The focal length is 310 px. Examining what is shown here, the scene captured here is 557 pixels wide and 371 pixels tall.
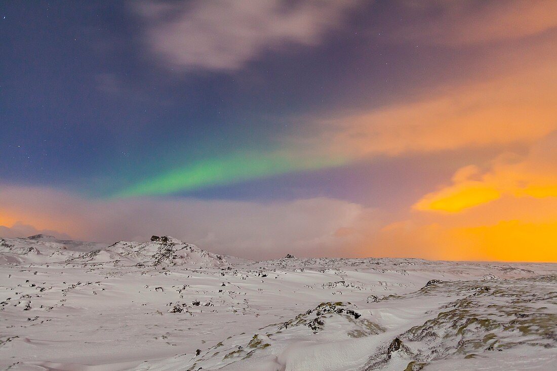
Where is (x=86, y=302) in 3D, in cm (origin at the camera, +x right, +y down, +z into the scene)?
(-829, 505, 1328)

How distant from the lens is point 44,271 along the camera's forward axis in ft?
64.1

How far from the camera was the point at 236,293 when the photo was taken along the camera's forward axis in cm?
1684

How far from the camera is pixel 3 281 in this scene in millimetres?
15273

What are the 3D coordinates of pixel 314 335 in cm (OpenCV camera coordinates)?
(67, 283, 578)

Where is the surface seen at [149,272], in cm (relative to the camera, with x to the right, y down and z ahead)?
(-918, 618, 2184)

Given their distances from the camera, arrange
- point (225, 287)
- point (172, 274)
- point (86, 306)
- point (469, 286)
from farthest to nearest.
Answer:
1. point (172, 274)
2. point (225, 287)
3. point (86, 306)
4. point (469, 286)

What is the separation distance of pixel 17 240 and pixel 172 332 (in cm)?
6076

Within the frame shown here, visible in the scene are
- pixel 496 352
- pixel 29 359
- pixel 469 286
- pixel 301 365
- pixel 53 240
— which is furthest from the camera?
pixel 53 240

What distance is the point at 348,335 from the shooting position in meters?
5.75

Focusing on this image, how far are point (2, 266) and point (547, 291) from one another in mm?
30052

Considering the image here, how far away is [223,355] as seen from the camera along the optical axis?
19.1ft

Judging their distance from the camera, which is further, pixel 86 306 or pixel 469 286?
pixel 86 306

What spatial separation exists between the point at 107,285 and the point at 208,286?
5275 millimetres

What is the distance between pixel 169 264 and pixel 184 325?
27711mm

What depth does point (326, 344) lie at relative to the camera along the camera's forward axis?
487 cm

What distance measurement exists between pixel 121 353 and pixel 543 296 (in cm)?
972

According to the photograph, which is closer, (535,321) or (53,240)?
(535,321)

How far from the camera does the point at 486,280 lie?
1281cm

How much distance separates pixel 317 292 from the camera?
18750 mm

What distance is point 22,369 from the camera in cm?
647

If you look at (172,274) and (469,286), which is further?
(172,274)

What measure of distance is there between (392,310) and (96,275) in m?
19.0
